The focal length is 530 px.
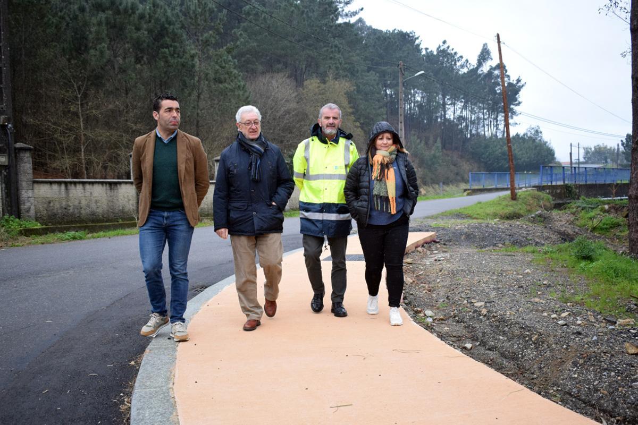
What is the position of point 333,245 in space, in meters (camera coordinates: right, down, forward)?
(0.13, 0.31, 5.09)

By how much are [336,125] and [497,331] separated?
7.80ft

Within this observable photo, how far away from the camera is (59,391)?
11.8 feet

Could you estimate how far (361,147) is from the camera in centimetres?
5016

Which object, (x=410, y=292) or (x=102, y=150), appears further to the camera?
(x=102, y=150)

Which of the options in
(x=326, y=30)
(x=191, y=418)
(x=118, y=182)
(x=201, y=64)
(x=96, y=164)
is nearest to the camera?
(x=191, y=418)

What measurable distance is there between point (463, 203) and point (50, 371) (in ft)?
93.3

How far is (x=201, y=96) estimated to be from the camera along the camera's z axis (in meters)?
26.0

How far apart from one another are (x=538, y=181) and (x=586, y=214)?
22.8m

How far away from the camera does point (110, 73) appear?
22.4 meters

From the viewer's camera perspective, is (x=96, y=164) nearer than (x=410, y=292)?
No

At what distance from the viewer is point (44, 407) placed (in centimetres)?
335

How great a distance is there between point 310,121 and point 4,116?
25.1 m

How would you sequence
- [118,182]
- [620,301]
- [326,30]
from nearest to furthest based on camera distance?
[620,301]
[118,182]
[326,30]

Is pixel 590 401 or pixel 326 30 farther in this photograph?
pixel 326 30

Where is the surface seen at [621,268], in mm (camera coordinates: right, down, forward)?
(3868, 718, 6820)

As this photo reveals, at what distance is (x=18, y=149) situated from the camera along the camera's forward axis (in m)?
14.7

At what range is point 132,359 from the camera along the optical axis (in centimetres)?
424

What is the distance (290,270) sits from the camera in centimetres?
783

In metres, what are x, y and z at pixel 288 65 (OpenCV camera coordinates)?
(-2.62, -12.59, 45.66)

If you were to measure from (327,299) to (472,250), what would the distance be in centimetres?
525

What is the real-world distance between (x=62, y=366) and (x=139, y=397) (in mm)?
1137

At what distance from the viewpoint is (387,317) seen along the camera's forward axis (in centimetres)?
509
